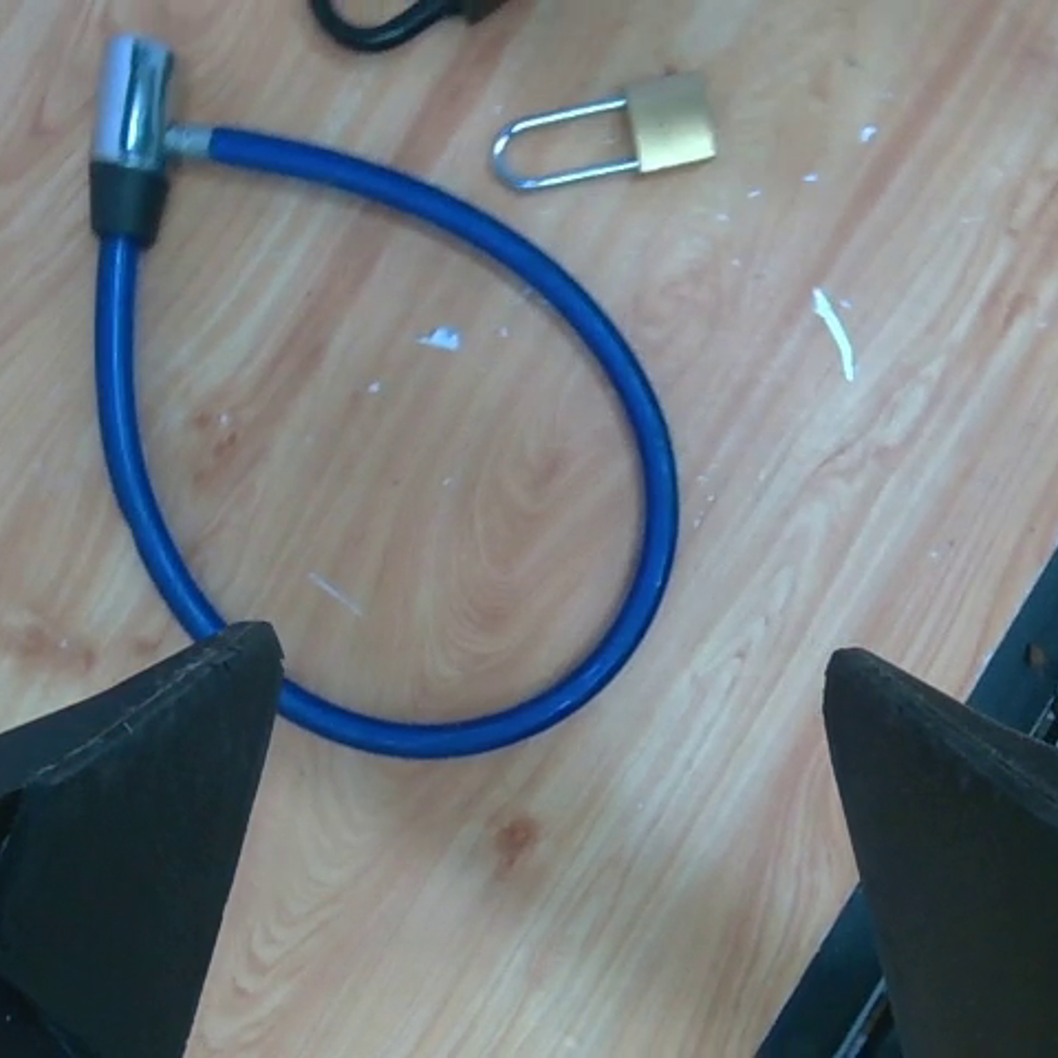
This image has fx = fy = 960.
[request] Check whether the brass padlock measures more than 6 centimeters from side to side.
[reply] no
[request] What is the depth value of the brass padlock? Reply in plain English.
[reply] I'd estimate 32 centimeters.
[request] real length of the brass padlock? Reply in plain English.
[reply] Looks like 8 centimeters.
